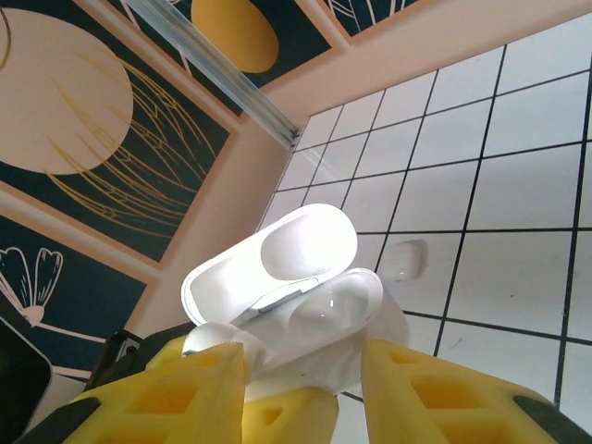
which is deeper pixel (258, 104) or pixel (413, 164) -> Pixel (258, 104)
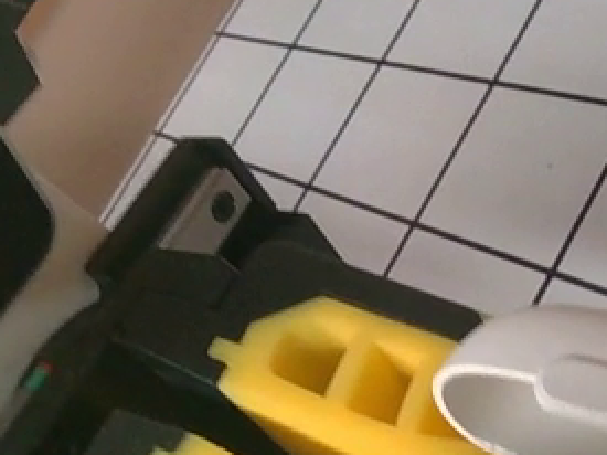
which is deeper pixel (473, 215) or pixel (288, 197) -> Pixel (288, 197)
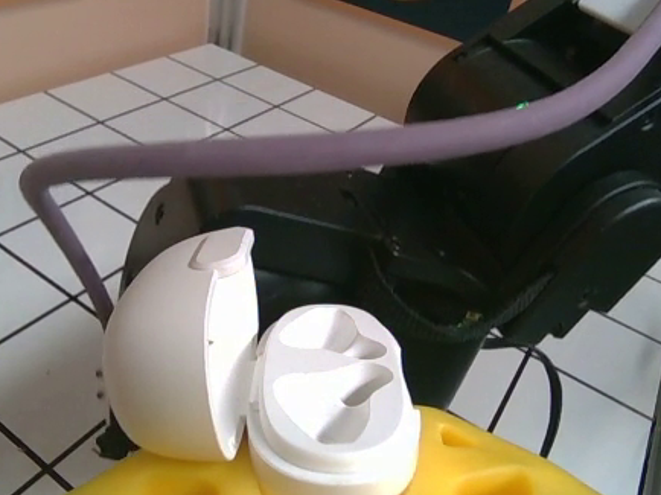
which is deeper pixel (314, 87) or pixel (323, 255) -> Pixel (314, 87)
